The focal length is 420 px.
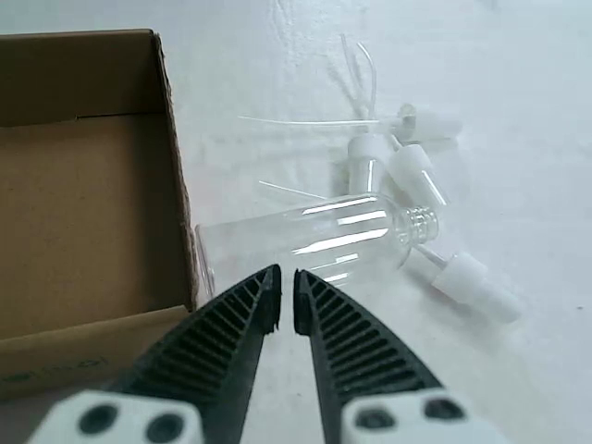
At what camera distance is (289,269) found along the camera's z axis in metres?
0.209

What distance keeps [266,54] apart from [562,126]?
0.726 feet

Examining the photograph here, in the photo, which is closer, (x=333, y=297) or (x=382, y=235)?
(x=333, y=297)

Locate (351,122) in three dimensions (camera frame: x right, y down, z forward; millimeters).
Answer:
(31, -65, 273)

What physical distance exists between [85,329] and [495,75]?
0.327 metres

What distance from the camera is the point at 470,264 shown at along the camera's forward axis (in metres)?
0.202

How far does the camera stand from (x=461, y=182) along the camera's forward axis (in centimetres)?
25.9

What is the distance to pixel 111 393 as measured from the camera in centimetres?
7.8

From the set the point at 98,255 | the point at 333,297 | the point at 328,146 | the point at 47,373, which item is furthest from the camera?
the point at 328,146

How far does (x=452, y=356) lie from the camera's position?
0.198m

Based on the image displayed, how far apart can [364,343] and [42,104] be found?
0.708ft

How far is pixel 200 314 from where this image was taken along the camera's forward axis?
109 mm

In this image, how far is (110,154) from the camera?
0.229 m

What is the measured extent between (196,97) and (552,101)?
0.265 meters

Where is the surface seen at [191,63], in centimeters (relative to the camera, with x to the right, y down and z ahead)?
(-7.5, -10.6, 28.0)

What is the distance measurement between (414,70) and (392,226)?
0.481ft

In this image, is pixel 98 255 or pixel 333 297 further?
pixel 98 255

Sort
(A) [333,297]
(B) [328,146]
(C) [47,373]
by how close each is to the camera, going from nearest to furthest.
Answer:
(A) [333,297] → (C) [47,373] → (B) [328,146]

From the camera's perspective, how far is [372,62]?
1.018 ft

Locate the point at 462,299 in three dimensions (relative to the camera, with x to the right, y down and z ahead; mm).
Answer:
(77, 37, 203)

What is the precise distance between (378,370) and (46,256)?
0.561 feet

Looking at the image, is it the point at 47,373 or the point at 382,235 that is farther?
the point at 382,235

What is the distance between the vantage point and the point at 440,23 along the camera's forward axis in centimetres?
35.4
